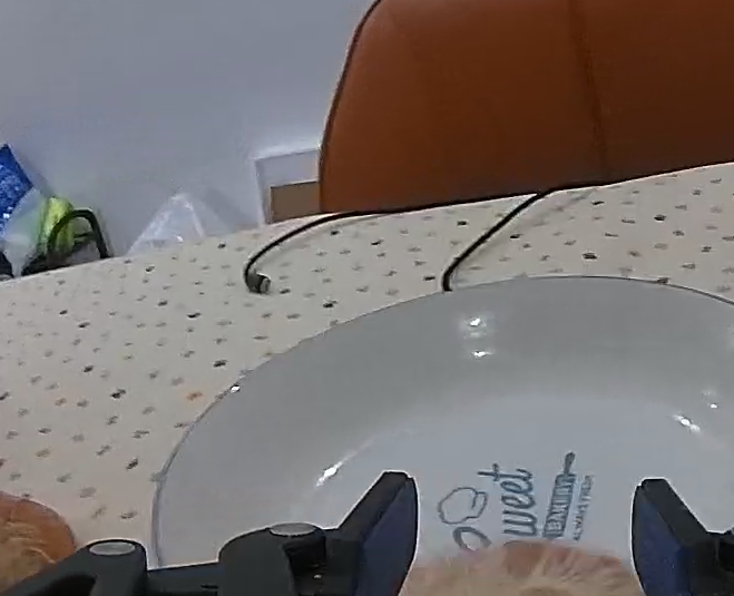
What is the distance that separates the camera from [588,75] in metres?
0.676

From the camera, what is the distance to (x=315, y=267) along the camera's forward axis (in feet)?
1.683

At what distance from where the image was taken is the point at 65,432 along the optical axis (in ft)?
1.266

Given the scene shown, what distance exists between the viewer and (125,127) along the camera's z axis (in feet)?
6.327

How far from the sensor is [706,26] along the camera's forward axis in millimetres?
635

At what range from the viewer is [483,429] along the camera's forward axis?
298mm

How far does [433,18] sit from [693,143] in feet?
0.795

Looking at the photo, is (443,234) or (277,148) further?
(277,148)

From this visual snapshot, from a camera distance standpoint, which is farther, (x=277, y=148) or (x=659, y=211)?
(x=277, y=148)

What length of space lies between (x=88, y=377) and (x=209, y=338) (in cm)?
7.2

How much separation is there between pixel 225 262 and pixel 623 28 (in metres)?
0.388

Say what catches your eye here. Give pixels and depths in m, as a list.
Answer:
- plate [498, 362]: 0.314 m

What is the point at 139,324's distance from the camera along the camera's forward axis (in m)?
0.495

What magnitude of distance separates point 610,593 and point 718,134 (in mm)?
557

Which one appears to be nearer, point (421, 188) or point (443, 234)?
point (443, 234)

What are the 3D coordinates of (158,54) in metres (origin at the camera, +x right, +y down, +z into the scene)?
(-0.497, -0.556, 1.836)

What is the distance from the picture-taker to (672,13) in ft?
2.123

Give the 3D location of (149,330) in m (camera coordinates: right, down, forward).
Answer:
(-0.129, 0.019, 0.480)
